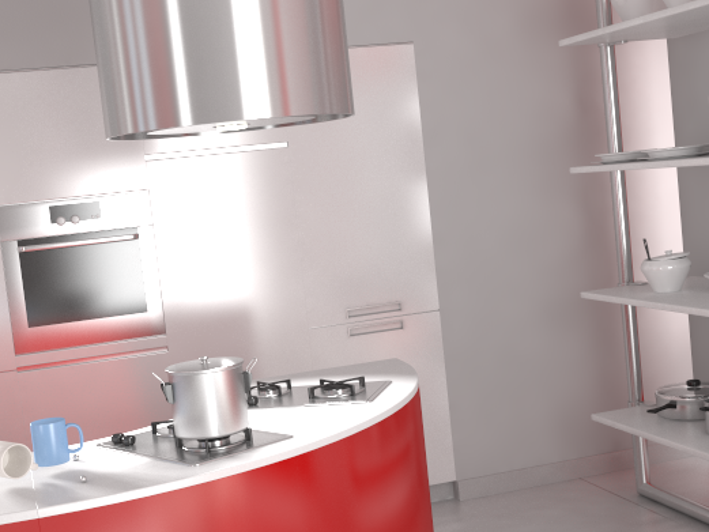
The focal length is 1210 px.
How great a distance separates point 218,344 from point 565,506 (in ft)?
5.32

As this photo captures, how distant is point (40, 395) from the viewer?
4833 millimetres

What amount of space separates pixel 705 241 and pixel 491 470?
54.6 inches

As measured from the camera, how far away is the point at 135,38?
2.87 metres

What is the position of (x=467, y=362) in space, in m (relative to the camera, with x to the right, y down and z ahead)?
(0.50, 0.43, 5.36)

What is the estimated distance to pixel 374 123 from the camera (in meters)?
5.19

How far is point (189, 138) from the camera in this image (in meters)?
4.96

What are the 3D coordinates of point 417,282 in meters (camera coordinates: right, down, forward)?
(0.27, 0.07, 5.27)

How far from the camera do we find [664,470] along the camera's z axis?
5.51 meters

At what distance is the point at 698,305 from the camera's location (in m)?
4.17

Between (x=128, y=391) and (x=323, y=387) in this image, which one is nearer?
(x=323, y=387)

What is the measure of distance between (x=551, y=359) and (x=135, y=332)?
188 centimetres

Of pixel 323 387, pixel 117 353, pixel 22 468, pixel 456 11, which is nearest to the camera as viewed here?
pixel 22 468

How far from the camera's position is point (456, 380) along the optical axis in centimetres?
535

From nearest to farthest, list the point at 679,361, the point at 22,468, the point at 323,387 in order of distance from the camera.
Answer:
the point at 22,468, the point at 323,387, the point at 679,361

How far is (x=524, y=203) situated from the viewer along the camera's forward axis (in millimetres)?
5404

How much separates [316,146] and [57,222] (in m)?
1.11

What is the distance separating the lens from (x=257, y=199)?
199 inches

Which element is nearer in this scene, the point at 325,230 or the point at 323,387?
the point at 323,387

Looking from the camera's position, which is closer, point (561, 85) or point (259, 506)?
point (259, 506)

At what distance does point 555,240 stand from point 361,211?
932 mm

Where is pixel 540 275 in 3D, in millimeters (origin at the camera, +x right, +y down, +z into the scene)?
(844, 44, 5443)

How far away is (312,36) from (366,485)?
3.67 ft
